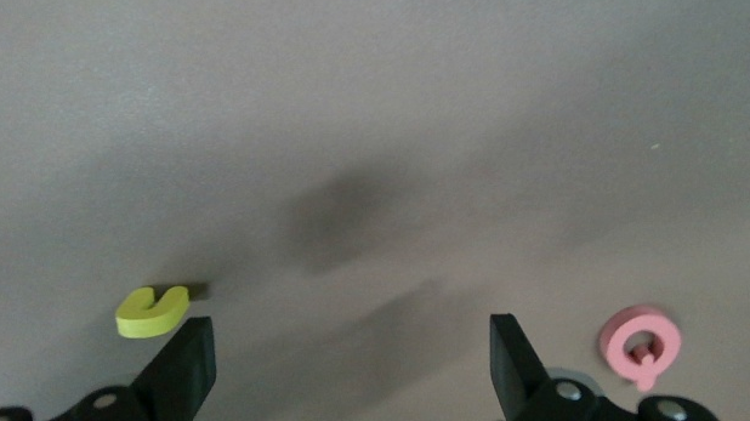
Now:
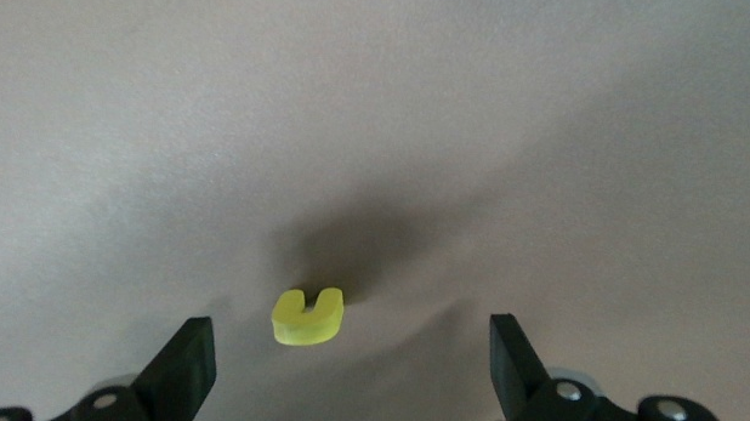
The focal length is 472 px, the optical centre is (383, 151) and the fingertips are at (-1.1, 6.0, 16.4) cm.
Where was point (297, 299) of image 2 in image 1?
[143, 296]
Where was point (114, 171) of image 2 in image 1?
out of view
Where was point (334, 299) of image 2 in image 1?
[177, 297]
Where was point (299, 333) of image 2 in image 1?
[139, 327]
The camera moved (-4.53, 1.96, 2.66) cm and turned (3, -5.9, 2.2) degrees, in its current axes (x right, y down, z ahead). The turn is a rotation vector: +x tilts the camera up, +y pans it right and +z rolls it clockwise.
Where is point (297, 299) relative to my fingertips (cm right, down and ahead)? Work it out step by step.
In image 1: (143, 296)
Lens distortion: small
Corrected for the turn = (143, 296) rotated by (-3, 5.9, -2.2) degrees = (204, 324)
Shift in x = 204 - 297 = -93 px
Pixels from centre = 204 - 383 = -179 px
Depth = (focal length · move right - pixels from centre · move ahead) / shift = (472 · (-4.53) - (-179) · 2.66) / (-93) = (-2138.16 - (-476.14)) / (-93) = -1662.02 / (-93) = 17.9 cm
Right of the camera = (x - centre x) · depth / focal length = (297 - 383) · 17.9 / 472 = -3.3 cm
Down from the camera = (y - centre y) · depth / focal length = (299 - 151) · 17.9 / 472 = 5.6 cm
Offset = (right, down, depth) - fingertips = (-3.3, 5.6, 17.9) - (-1.1, 6.0, 16.4) = (-2.2, -0.4, 1.5) cm
If I closed now, would that point be between the fingertips? maybe
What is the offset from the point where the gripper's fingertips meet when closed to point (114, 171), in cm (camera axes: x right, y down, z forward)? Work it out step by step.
In image 1: out of view, so can't triangulate
Depth ≈ 17.7 cm
Right of the camera = (x - centre x) · depth / focal length = (114 - 383) · 17.7 / 472 = -10.1 cm
Down from the camera = (y - centre y) · depth / focal length = (171 - 151) · 17.7 / 472 = 0.8 cm
Offset = (right, down, depth) - fingertips = (-10.1, 0.8, 17.7) - (-1.1, 6.0, 16.4) = (-9.0, -5.2, 1.3) cm
If I closed now, would that point be between the fingertips? no
